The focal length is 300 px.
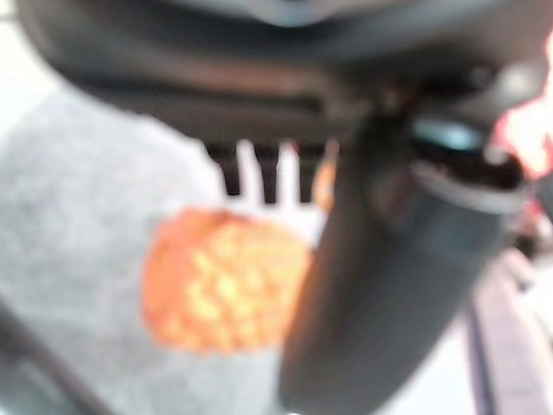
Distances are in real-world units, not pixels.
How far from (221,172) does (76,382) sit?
150 millimetres

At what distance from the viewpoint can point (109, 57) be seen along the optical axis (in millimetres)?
54

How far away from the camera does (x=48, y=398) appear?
16.0 centimetres

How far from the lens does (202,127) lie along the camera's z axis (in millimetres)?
75

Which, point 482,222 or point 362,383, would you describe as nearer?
point 482,222

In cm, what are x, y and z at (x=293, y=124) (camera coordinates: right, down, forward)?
(0.4, -1.7, 6.6)

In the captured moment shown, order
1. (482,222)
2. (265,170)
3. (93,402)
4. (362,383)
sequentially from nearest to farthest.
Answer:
(482,222) < (362,383) < (265,170) < (93,402)

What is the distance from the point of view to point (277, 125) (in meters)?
0.07

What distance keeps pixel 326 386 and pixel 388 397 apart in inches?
0.58

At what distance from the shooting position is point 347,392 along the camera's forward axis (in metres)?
0.07

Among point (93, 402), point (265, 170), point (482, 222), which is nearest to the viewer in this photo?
point (482, 222)

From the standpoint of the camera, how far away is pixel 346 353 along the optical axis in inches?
2.43

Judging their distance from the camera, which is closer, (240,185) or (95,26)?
(95,26)

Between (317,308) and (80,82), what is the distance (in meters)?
0.07

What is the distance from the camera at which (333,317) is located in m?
0.06

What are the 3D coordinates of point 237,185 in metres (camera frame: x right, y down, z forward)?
(-0.023, -0.013, 0.180)

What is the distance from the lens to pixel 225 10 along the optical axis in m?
0.05

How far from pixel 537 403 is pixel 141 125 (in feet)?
6.66

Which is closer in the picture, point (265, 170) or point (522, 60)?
point (522, 60)

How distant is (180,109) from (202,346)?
153mm

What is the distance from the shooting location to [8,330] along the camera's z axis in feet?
0.54

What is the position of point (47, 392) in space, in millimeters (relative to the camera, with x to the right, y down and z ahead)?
(-123, 100, 161)

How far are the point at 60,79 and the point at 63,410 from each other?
7.10 inches
